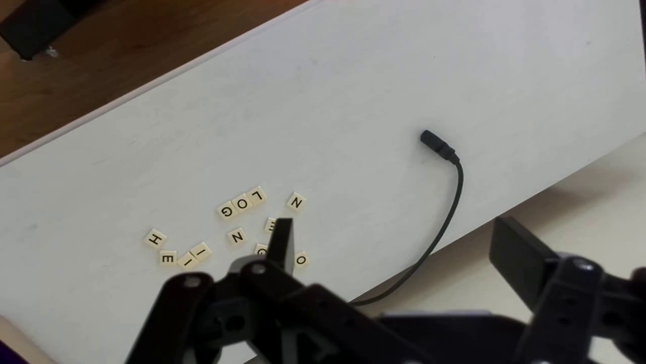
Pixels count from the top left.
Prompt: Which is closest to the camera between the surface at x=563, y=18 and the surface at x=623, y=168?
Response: surface at x=563, y=18

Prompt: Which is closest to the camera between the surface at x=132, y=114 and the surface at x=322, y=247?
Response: surface at x=132, y=114

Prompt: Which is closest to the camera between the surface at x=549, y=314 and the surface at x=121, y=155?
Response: surface at x=549, y=314

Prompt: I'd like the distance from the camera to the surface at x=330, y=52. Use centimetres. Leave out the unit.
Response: 40.3

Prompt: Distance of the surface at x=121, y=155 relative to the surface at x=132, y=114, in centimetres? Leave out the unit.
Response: 4.6

